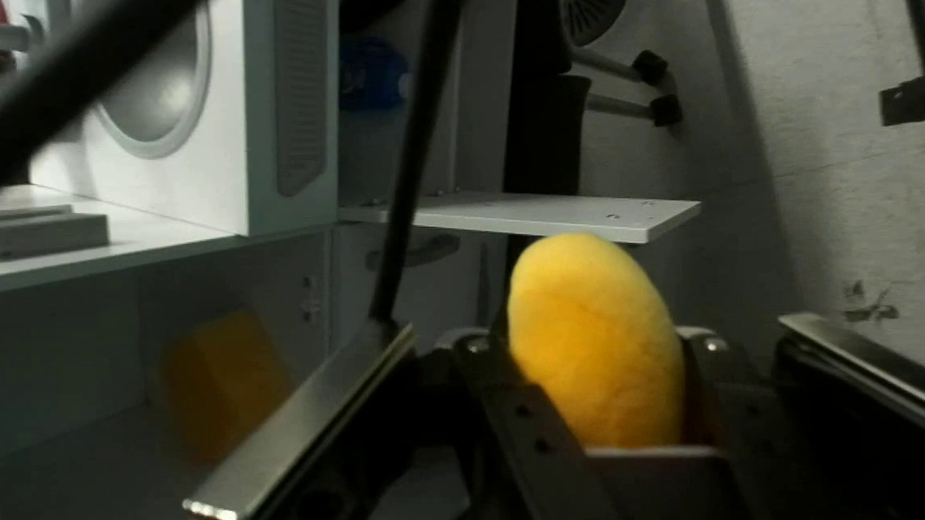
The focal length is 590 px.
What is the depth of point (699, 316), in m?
1.158
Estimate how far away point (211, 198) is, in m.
0.400
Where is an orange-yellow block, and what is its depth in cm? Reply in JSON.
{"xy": [226, 377], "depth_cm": 50.2}
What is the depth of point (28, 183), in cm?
53.6
